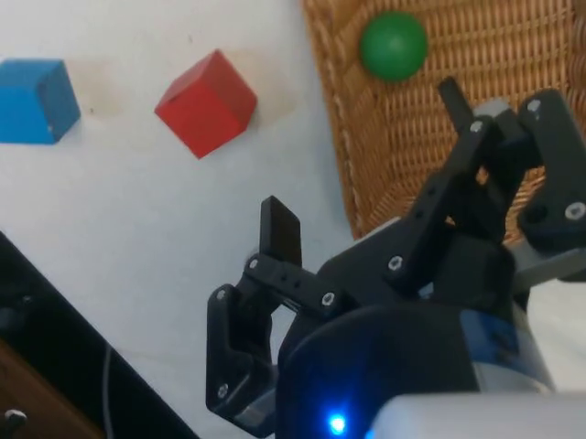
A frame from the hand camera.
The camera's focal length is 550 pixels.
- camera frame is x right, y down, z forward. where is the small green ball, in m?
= (0.062, -0.117, 0.349)
